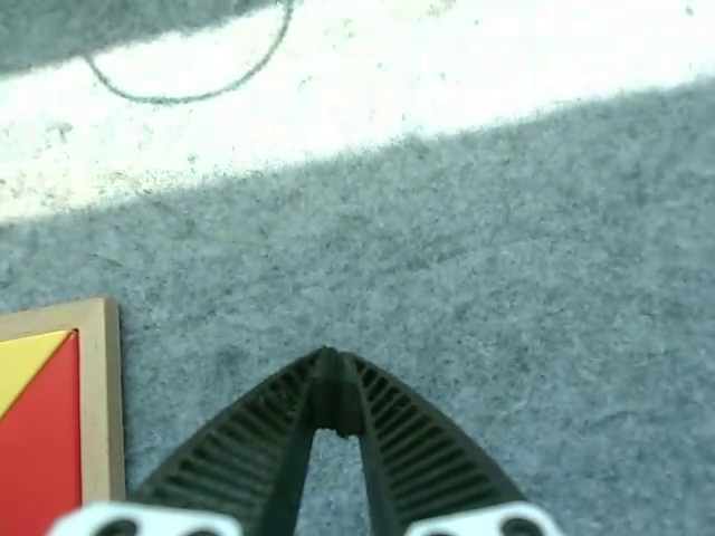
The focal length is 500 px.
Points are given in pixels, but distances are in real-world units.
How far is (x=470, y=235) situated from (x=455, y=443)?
0.315 ft

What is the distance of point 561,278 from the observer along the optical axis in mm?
170

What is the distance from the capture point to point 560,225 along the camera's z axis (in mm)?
175

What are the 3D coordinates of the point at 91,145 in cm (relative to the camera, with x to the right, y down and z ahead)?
(-10.9, -4.8, 19.8)

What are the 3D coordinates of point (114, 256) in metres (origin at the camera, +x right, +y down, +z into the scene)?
(-0.094, -0.004, 0.186)

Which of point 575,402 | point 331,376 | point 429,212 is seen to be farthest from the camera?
point 429,212

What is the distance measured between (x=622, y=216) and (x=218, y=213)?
0.14m

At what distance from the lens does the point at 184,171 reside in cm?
19.2

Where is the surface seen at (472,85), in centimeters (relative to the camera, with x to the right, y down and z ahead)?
(3.9, -7.0, 19.2)

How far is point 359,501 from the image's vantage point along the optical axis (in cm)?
15.9

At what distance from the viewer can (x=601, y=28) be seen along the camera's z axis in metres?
0.19

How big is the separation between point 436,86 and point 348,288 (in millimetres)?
85

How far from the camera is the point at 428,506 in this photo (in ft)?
0.27

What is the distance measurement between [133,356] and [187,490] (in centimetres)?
10.7

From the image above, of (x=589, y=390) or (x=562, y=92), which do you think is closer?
(x=589, y=390)

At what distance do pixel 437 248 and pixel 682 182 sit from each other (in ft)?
0.29

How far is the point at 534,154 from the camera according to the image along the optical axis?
0.600 ft

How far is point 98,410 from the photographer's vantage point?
0.538 ft

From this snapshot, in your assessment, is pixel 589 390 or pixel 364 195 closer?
pixel 589 390

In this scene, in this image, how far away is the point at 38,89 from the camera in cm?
20.7

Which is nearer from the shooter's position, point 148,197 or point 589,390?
point 589,390

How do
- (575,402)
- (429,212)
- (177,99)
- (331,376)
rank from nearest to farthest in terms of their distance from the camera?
(331,376) < (575,402) < (429,212) < (177,99)
